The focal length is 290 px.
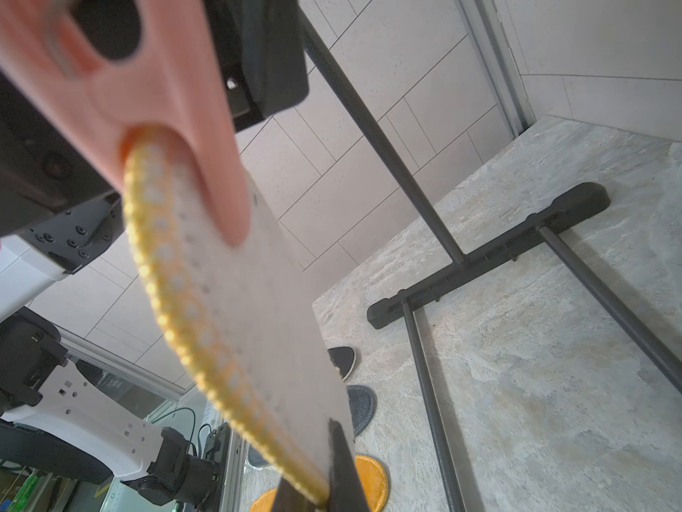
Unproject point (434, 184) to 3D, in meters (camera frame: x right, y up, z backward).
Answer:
(0.190, 0.135, -0.619)

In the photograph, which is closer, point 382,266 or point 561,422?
point 561,422

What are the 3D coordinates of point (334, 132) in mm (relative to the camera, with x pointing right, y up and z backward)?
(-16, 215, -551)

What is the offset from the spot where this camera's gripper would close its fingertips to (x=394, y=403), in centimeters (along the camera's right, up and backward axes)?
(7.7, -12.5, -28.1)

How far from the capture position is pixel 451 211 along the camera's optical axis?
0.527 m

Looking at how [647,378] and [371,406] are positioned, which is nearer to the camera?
[647,378]

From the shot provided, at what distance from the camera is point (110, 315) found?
0.666 metres

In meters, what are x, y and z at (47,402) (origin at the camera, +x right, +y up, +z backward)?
(-0.358, -0.166, -0.310)

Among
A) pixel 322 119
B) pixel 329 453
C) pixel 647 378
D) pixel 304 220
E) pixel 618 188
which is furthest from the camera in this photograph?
pixel 304 220

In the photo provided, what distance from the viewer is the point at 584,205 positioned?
0.358m

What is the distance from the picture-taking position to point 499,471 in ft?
0.878

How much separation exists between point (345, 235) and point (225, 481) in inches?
19.55

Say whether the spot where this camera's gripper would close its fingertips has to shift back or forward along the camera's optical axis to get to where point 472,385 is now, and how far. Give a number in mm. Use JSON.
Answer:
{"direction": "forward", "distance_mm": 236}

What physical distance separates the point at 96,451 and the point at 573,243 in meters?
0.665

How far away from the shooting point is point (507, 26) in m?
0.456

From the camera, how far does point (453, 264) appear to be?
0.418 metres

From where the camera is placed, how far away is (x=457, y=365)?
35.3cm

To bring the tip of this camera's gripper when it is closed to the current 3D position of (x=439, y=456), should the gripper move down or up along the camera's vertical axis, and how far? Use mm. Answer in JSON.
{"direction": "down", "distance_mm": 137}

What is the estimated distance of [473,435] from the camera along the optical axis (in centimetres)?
29.8

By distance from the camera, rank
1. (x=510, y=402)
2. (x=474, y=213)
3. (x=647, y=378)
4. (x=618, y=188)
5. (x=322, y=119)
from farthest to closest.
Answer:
(x=322, y=119)
(x=474, y=213)
(x=618, y=188)
(x=510, y=402)
(x=647, y=378)

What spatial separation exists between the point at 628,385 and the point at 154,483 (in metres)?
0.606

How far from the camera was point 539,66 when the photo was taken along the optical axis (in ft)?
1.489

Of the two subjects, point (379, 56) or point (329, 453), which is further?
point (379, 56)

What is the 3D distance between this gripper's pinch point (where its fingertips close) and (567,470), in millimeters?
267

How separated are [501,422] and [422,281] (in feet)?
0.627

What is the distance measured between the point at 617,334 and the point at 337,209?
0.459 meters

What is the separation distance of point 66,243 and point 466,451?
401 millimetres
